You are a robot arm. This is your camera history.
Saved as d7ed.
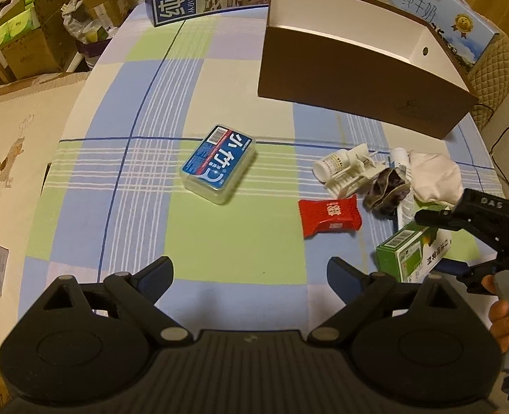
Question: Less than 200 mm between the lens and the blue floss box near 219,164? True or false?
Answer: false

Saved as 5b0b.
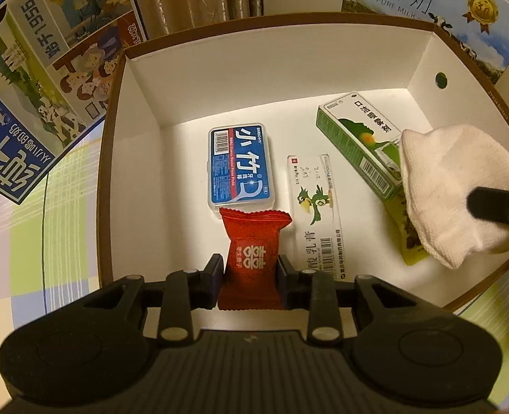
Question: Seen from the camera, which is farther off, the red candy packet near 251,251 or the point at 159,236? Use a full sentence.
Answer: Between the point at 159,236 and the red candy packet near 251,251, the one that lies farther from the camera is the point at 159,236.

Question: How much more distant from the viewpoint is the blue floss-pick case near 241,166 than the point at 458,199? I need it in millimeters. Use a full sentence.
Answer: Relative to the camera, the blue floss-pick case near 241,166 is deeper than the point at 458,199 by 105 mm.

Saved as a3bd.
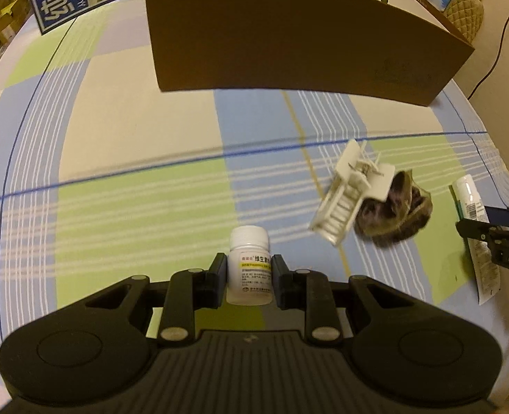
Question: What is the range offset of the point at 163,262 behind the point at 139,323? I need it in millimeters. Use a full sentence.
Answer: The difference in camera distance, the point at 163,262 minus the point at 139,323, is 94 mm.

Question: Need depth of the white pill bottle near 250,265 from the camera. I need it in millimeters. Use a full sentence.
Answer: From the viewpoint of this photo, the white pill bottle near 250,265 is 142 mm away.

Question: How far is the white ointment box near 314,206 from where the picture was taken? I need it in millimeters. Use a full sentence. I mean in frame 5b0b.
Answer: The camera sees the white ointment box near 314,206 at a depth of 210 mm.

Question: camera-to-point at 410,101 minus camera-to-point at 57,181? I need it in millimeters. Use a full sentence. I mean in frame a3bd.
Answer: The point at 410,101 is more remote from the camera than the point at 57,181 by 98 mm.

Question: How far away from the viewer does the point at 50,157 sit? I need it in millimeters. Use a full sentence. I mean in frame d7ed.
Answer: The point at 50,157 lies at roughly 579 mm from the camera.

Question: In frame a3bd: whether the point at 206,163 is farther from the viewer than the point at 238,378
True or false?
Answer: true

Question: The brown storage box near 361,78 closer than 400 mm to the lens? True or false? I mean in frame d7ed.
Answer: true

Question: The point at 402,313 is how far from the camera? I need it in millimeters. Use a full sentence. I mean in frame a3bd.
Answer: The point at 402,313 lies at roughly 63 mm from the camera.

